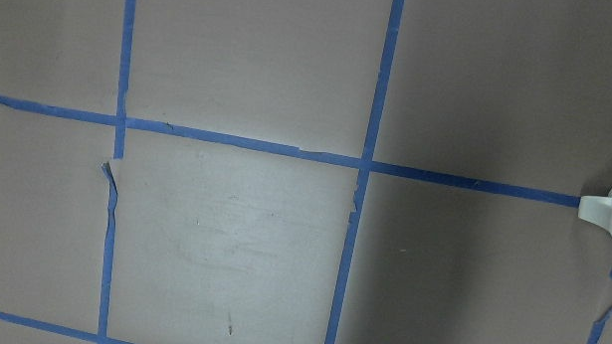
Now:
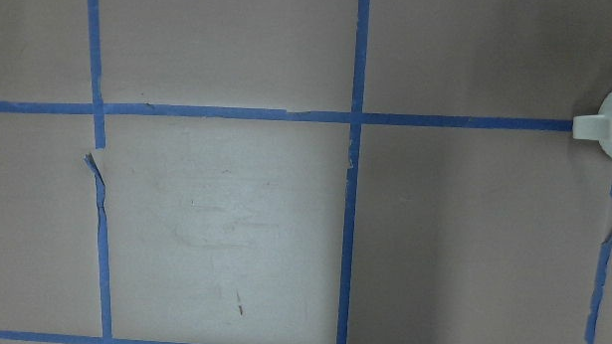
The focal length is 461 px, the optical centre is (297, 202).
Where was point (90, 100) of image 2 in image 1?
[114, 113]
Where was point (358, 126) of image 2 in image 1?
[366, 173]
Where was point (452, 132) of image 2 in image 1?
[458, 192]
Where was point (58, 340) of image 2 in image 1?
[56, 331]
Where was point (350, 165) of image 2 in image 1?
[354, 209]
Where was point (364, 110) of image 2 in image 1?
[374, 159]
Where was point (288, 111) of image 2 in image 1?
[300, 149]
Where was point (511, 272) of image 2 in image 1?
[499, 336]
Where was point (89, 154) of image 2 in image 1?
[106, 163]
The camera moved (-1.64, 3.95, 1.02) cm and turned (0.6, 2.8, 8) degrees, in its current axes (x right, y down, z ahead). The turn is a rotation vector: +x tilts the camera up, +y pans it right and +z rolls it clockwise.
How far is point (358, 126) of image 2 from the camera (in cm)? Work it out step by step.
Same point in image 1: (366, 173)
Lens distortion: small
With the camera's turn undone = (366, 173) rotated by (-0.6, -2.8, -8) degrees = (339, 170)
Disparity in y = 170 - 126 = 44 px
Pixels from centre = 170 - 202 = -32 px
Depth = (focal length * move down - pixels from centre * move ahead) / disparity = (461 * 3.95 - (-32) * 1.02) / 44 = (1820.95 - (-32.64)) / 44 = 1853.59 / 44 = 42.1 cm
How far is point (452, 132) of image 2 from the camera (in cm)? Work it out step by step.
Same point in image 1: (458, 192)
Lens distortion: small
With the camera's turn undone = (458, 192) rotated by (-0.6, -2.8, -8) degrees = (431, 177)
Disparity in y = 177 - 132 = 45 px
Pixels from centre = 177 - 202 = -25 px
Depth = (focal length * move down - pixels from centre * move ahead) / disparity = (461 * 3.95 - (-25) * 1.02) / 45 = (1820.95 - (-25.5)) / 45 = 1846.45 / 45 = 41.0 cm
